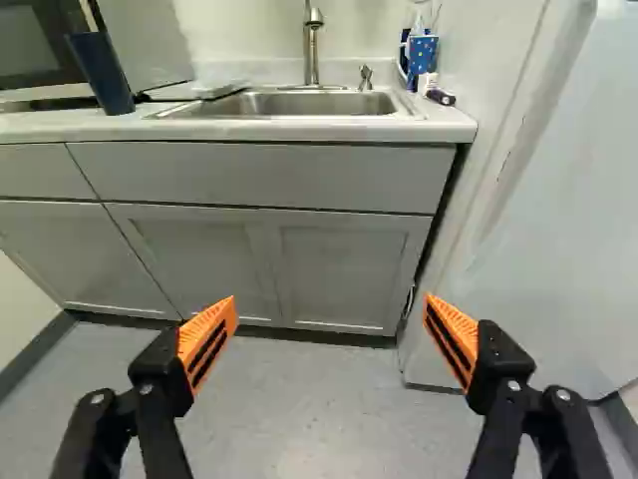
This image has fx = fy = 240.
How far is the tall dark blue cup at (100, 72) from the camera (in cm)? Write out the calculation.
True size ≈ 7.8 cm
Opposite edges: (87, 79), (118, 64)
Apparent size = sqrt((118 - 87)^2 + (79 - 64)^2) = 34 px
Depth = focal length * true size / apparent size = 240 * 7.8 / 34 = 55.1 cm
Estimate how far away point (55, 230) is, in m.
0.748
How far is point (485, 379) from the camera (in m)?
0.109
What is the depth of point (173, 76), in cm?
81.0
